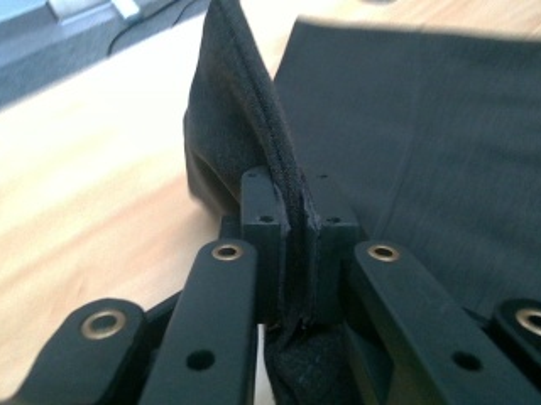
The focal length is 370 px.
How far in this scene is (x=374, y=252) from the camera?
78 millimetres

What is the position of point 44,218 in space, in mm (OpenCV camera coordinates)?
(-167, 12, 265)

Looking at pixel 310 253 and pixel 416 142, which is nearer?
pixel 310 253

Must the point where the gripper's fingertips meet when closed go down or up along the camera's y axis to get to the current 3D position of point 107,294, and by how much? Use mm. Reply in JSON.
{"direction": "down", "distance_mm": 58}

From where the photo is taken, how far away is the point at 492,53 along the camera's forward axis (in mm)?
322

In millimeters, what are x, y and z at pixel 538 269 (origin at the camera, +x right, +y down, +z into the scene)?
(164, 41, 227)

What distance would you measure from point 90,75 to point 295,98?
0.195m

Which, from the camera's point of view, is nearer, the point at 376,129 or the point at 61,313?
the point at 61,313

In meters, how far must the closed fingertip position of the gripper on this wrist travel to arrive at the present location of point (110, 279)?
0.178

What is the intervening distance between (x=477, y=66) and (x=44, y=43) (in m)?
1.532

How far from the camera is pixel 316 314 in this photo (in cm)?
9.0

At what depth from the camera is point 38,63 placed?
4.249 feet

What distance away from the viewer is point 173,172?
0.281 meters

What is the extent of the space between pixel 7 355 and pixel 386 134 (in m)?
0.298

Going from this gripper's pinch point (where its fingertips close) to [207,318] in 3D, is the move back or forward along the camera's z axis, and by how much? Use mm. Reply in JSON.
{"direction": "back", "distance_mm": 54}

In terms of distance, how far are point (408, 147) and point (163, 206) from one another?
18.8cm

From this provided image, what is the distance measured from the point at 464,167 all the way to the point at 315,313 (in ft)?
0.734

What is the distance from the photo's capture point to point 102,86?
33.1 centimetres

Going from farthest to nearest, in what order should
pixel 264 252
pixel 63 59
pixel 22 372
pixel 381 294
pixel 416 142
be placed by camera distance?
pixel 63 59
pixel 416 142
pixel 22 372
pixel 264 252
pixel 381 294

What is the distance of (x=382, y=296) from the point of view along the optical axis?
0.064m

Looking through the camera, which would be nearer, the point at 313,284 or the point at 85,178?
the point at 313,284

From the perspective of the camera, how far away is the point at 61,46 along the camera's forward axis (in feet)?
4.375

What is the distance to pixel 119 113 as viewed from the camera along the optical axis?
0.314 m

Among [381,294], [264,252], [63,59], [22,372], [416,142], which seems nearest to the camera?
[381,294]

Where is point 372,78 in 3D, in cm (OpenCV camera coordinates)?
(8.9, -10.8, 32.0)

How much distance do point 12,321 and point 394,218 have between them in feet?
0.846

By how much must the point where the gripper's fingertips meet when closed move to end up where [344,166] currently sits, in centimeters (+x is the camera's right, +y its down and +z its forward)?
(4.8, -2.9, 16.5)
